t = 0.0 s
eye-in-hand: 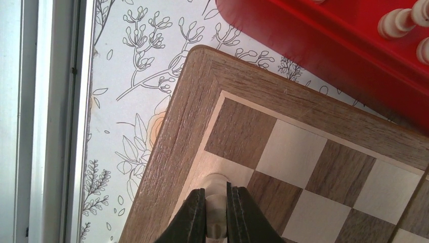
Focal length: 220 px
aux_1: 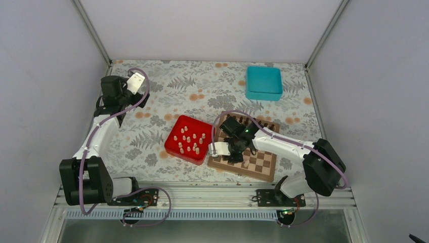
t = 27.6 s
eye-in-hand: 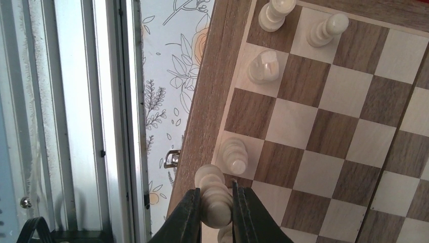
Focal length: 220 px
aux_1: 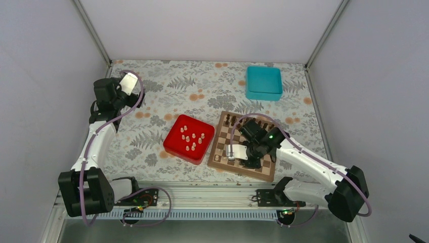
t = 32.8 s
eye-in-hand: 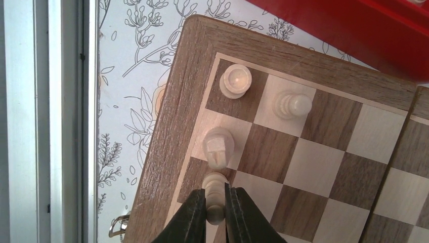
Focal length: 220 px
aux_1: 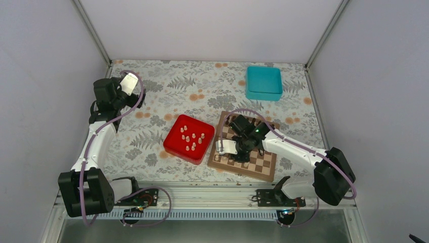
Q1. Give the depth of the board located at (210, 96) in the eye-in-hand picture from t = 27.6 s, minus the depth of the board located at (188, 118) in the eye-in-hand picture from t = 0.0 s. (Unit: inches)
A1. 1.3 inches

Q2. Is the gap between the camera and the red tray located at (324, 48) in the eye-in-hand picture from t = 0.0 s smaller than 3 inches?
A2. No

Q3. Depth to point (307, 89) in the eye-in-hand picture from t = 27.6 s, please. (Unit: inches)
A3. 5.8 inches

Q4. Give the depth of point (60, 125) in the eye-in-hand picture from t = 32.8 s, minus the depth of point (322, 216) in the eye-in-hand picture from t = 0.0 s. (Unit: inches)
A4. 1.3 inches

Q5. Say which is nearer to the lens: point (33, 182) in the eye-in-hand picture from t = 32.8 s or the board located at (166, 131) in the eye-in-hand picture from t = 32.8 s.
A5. The board located at (166, 131) in the eye-in-hand picture from t = 32.8 s

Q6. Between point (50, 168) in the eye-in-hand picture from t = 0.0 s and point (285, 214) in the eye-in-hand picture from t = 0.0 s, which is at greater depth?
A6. Point (50, 168) in the eye-in-hand picture from t = 0.0 s

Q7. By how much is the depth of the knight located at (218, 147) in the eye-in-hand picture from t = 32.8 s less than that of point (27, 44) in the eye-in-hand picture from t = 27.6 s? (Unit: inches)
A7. 2.7 inches

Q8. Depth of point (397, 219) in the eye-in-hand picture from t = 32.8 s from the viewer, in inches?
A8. 5.3 inches

